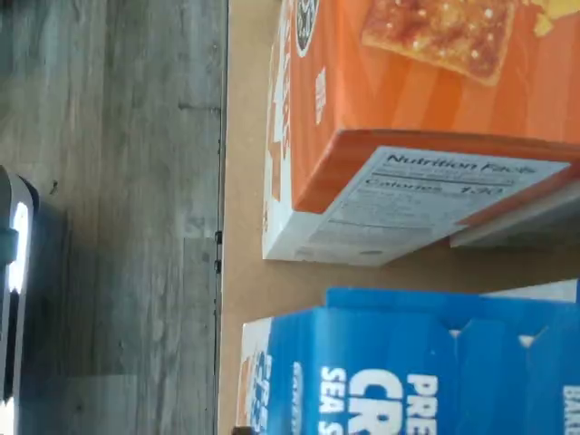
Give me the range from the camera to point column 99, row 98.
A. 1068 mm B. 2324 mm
A
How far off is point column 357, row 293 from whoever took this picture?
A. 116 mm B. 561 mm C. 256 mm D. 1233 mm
A
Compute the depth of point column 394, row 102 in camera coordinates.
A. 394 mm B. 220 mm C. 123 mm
C
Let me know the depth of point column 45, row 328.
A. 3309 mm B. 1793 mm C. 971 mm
C
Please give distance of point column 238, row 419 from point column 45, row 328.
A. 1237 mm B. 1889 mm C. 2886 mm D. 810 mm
D
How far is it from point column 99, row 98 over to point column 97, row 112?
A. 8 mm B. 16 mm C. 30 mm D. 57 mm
C
